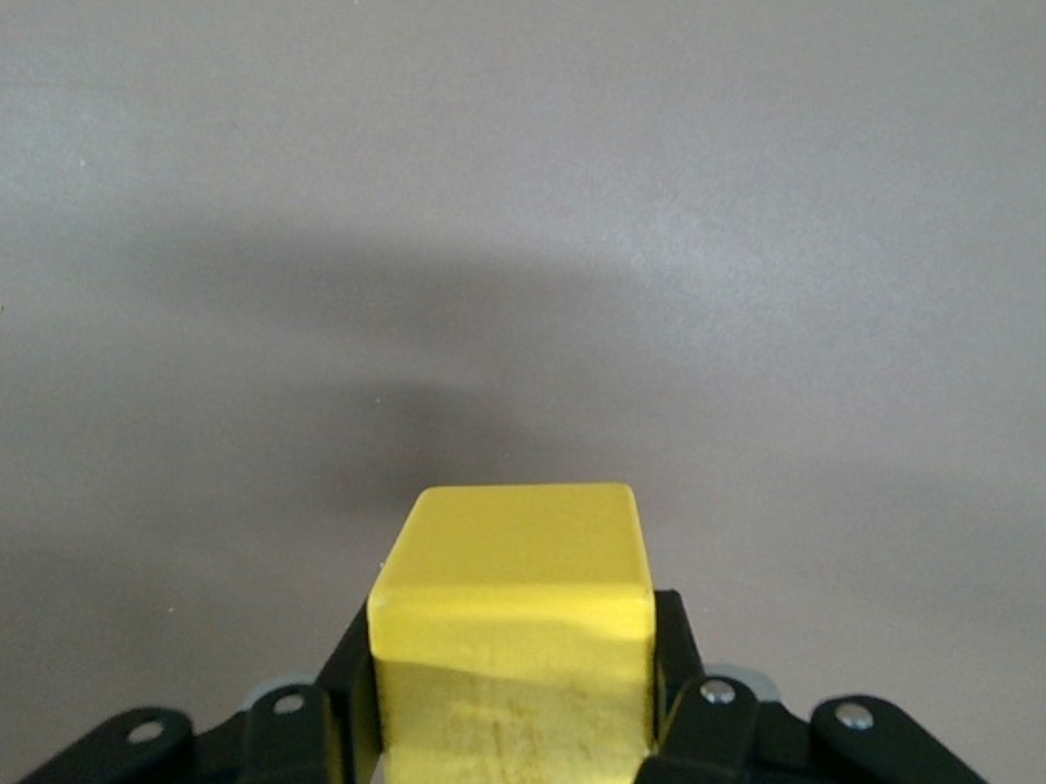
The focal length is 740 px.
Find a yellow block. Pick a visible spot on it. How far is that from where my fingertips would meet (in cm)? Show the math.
Where the fingertips would meet: at (523, 628), depth ≈ 16.4 cm
Yellow block: at (510, 603), depth ≈ 12.7 cm
Ahead = object depth - fingertip depth = 12.7 - 16.4 = -3.7 cm
Right of the fingertips ≈ 0.0 cm
Down from the fingertips ≈ -1.8 cm
Straight-line distance = √(ahead² + right² + down²) = √((-3.7)² + 0.0² + (-1.8)²) = 4.1 cm
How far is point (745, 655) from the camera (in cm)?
33.9
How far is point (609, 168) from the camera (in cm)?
31.2
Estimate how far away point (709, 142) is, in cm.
31.1
